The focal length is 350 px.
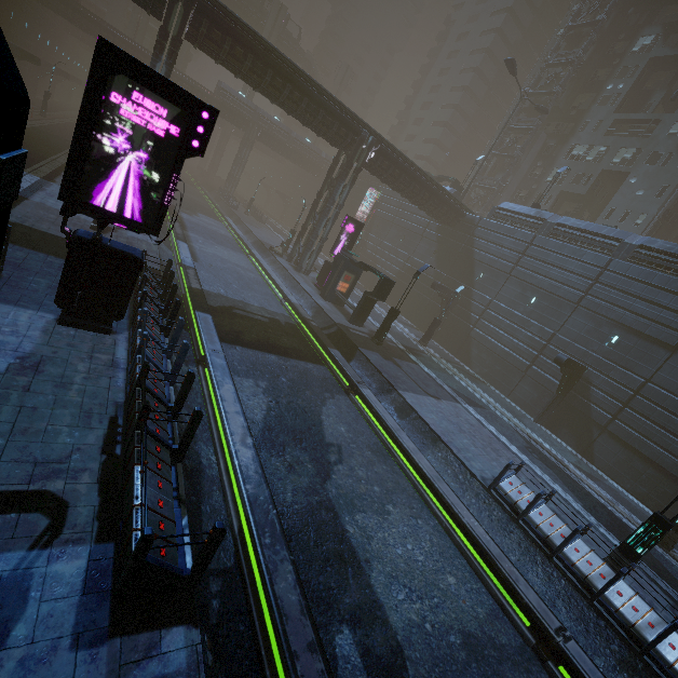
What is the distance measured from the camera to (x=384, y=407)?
1453 cm

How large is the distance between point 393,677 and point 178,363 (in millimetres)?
7508

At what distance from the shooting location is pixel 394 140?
70.6 m

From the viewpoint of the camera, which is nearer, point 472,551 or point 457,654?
point 457,654

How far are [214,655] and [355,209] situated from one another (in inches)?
2001

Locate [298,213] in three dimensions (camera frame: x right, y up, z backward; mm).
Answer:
(-7599, 23628, -65042)

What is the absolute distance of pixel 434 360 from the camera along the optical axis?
1016 inches

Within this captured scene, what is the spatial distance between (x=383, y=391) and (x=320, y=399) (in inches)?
149

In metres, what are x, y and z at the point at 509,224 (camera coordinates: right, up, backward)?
(15.04, 10.16, -30.53)

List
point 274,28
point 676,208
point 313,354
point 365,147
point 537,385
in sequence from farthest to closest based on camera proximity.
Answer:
point 274,28 > point 676,208 > point 365,147 > point 537,385 > point 313,354

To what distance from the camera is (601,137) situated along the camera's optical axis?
39.4 meters

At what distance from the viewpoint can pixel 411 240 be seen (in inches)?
1547

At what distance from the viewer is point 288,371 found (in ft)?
48.4

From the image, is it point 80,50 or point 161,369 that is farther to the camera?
point 80,50

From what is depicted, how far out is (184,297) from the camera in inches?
619

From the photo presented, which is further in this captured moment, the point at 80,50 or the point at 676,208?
the point at 80,50

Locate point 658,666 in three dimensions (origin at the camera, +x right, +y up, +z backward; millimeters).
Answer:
(7446, -7648, -8013)

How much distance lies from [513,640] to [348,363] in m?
11.3

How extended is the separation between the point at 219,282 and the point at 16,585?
18.2 m

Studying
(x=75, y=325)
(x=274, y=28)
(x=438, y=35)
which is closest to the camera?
(x=75, y=325)

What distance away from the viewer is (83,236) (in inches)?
309

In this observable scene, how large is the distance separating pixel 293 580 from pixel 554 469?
16.2 m

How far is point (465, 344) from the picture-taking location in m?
30.7
